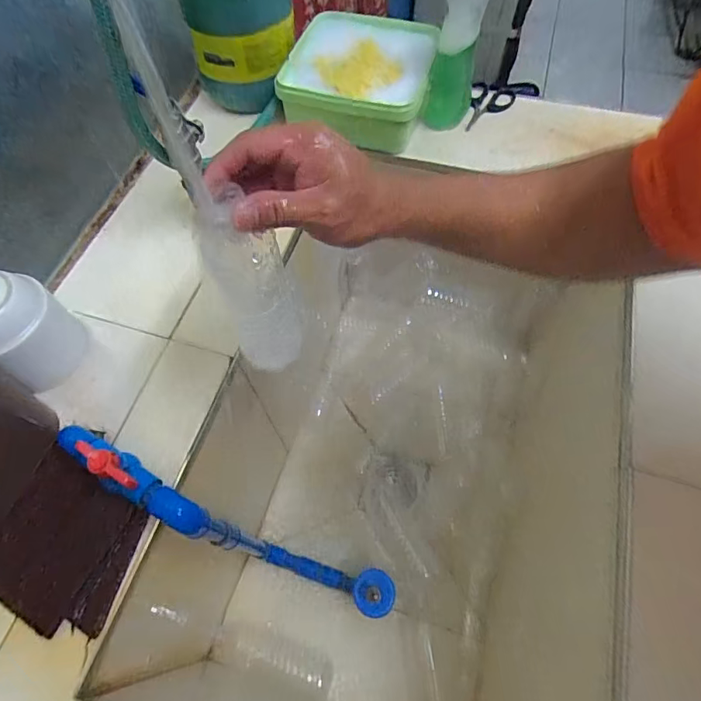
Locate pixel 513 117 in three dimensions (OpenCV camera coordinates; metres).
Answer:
(0.237, -0.341, 0.696)

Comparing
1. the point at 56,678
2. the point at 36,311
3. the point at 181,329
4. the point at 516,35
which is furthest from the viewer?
the point at 516,35

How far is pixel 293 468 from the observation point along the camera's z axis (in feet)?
2.751

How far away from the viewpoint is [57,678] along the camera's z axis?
1.219 ft

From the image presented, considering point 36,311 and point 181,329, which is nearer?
point 36,311

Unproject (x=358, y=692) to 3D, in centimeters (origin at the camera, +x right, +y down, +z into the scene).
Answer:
(1.0, 46.9, 66.4)

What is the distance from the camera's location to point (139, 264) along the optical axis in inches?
22.40

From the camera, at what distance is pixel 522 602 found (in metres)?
0.634

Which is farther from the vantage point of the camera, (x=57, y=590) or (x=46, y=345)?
(x=46, y=345)

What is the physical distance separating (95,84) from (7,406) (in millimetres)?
388

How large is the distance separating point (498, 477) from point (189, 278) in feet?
1.713

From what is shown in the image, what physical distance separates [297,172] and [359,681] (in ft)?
2.227

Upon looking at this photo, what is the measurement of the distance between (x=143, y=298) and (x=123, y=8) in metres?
0.414

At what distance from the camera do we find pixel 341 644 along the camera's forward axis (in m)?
0.692

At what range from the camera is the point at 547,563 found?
0.648m

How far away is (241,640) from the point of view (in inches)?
26.94

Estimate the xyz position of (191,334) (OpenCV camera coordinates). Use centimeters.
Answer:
(-17.6, -1.8, 51.3)

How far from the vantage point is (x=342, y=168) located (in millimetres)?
302

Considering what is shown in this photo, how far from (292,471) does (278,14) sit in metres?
0.706

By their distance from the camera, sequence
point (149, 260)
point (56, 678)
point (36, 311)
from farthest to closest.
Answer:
point (149, 260), point (36, 311), point (56, 678)

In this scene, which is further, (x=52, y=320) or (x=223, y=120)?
(x=223, y=120)

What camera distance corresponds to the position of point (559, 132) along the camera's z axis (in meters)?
0.702

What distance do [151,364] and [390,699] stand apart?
56.4 cm
